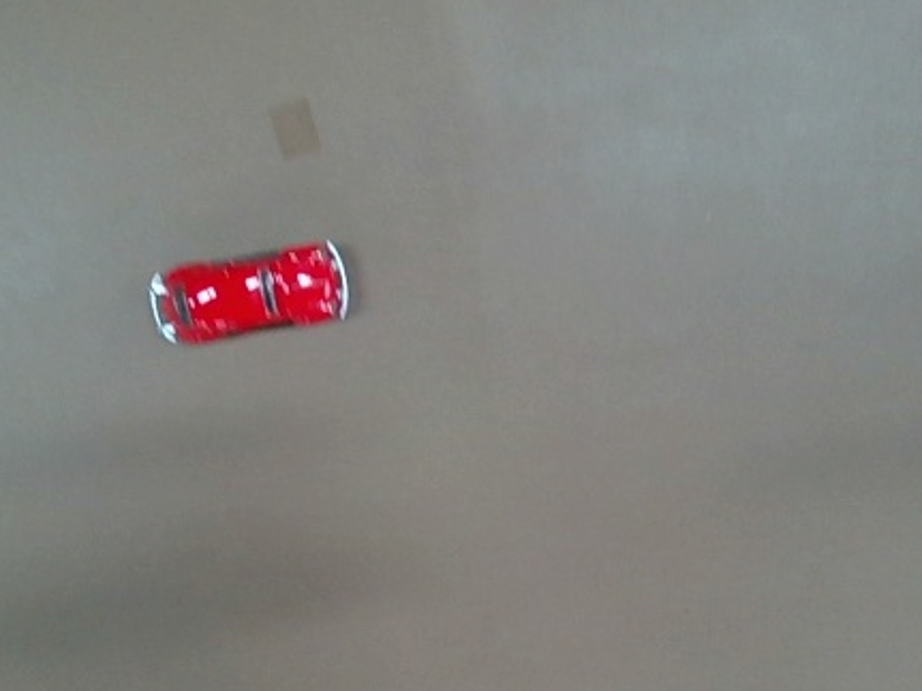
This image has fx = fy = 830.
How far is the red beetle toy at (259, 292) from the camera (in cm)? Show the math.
Physical size ~ 12.0 cm
Edge pixels: (152, 311), (347, 278)
Size in the image = sqrt((347 - 152)**2 + (311 - 278)**2) = 198 px
Distance from the camera = focal length * physical size / size in the image = 830 * 12.0 / 198 = 50.3 cm
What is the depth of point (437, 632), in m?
0.560
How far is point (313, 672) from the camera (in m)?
0.570
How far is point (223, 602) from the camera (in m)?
0.558
